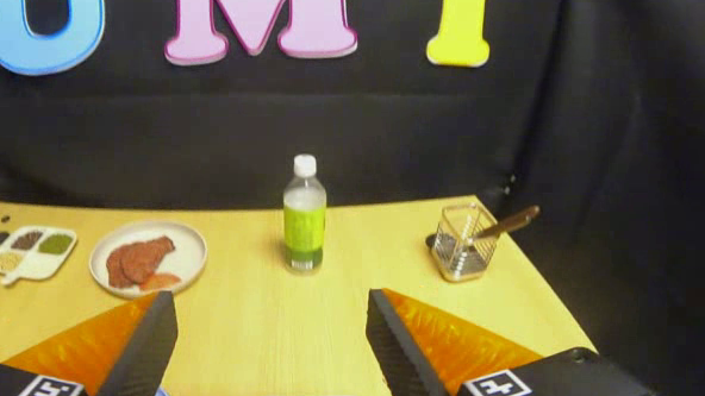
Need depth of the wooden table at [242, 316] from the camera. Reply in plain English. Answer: From the lens, the wooden table at [242, 316] is about 502mm away.
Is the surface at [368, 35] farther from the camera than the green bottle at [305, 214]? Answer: Yep.
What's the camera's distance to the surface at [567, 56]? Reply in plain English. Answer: The surface at [567, 56] has a depth from the camera of 777mm.
